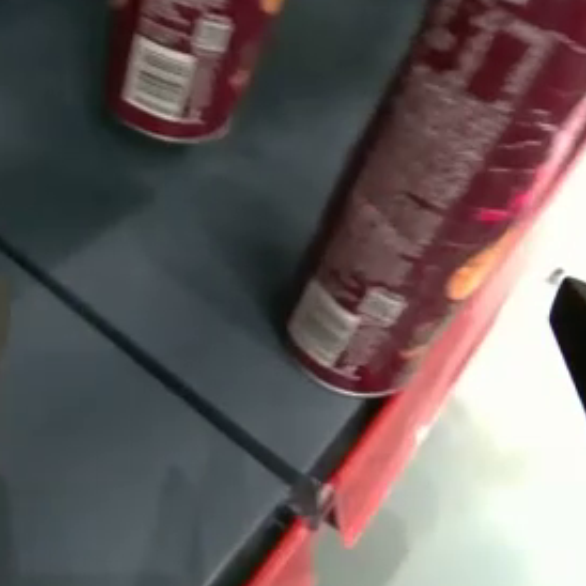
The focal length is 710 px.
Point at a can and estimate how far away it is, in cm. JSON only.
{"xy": [554, 1], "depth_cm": 17.0}
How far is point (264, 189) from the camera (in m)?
0.355
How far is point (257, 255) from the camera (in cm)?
32.7
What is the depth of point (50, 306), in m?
0.287
